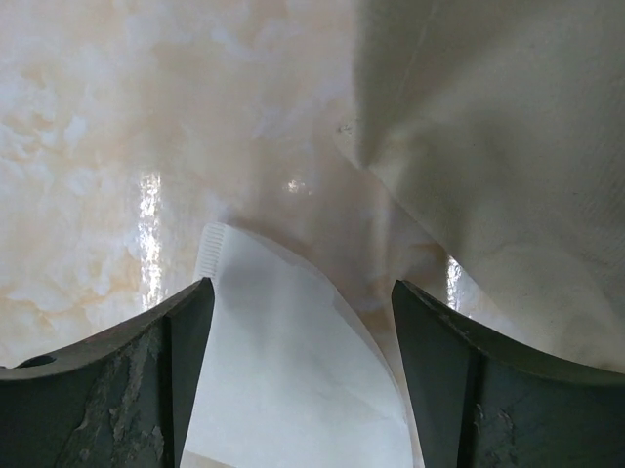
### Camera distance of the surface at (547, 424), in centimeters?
5.6 cm

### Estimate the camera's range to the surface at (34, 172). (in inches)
6.6 in

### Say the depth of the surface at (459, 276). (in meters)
0.149 m

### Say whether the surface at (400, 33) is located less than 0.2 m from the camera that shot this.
yes

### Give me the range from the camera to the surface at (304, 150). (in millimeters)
150 mm

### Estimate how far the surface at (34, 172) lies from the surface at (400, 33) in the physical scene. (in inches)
6.5 in

